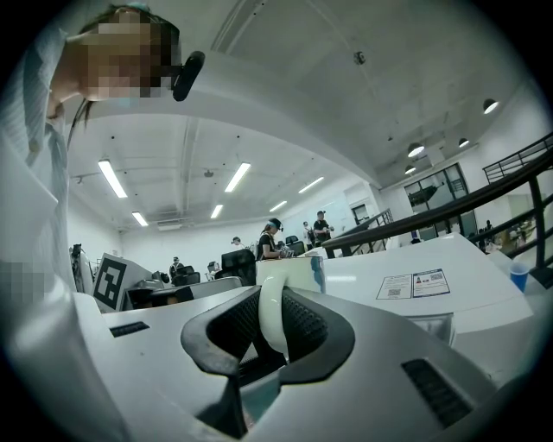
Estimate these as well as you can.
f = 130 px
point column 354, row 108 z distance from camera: 7 ft
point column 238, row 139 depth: 9 ft
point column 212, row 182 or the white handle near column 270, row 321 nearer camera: the white handle near column 270, row 321
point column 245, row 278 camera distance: 4 ft
